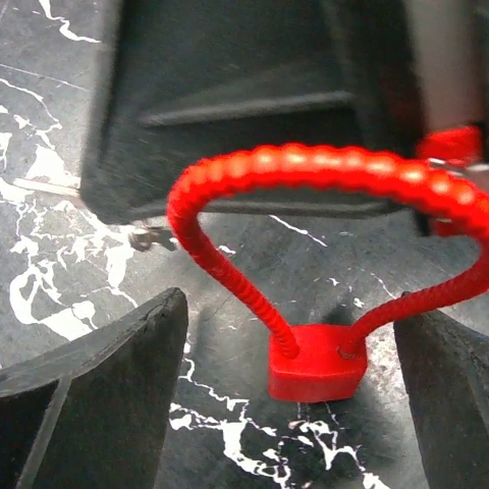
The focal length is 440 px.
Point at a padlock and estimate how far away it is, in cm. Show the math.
Pixel: (315, 377)
Edges: (269, 363), (367, 363)
Size in the image = 367 - 269 = 98 px
Physical size: about 3.5 cm
Depth = focal length * physical size / size in the image = 440 * 3.5 / 98 = 15.7 cm
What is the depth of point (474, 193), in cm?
6.0
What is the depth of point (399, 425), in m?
0.176
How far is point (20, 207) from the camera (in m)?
0.183
